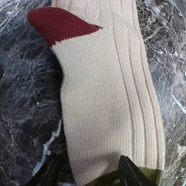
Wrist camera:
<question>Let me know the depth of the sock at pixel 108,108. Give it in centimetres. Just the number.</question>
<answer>9.5</answer>
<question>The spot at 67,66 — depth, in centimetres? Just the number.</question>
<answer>9.0</answer>
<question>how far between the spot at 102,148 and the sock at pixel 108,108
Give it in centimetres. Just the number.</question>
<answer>3.0</answer>
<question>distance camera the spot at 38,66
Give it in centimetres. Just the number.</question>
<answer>9.5</answer>
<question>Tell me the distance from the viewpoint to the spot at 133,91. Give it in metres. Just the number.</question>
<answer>0.099</answer>
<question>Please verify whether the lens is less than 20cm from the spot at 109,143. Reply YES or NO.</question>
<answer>YES</answer>
